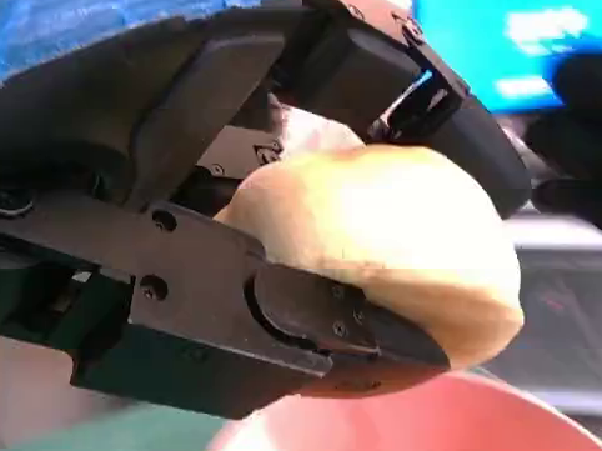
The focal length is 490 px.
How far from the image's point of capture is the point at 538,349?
1.20 metres

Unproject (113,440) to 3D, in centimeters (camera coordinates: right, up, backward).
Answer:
(-15.5, -17.8, -39.1)

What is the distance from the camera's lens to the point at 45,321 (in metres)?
0.07

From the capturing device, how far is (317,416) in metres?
0.30

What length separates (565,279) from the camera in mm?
1164

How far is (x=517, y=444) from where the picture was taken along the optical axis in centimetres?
27.7

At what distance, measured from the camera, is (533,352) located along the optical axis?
1201mm

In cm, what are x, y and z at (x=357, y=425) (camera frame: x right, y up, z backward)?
(3.6, -12.7, -31.0)

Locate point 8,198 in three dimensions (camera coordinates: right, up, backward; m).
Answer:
(-0.037, 0.003, -0.059)

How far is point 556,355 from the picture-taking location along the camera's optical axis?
1180 millimetres

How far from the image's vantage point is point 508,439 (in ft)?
0.92

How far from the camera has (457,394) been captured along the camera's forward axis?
0.971 ft
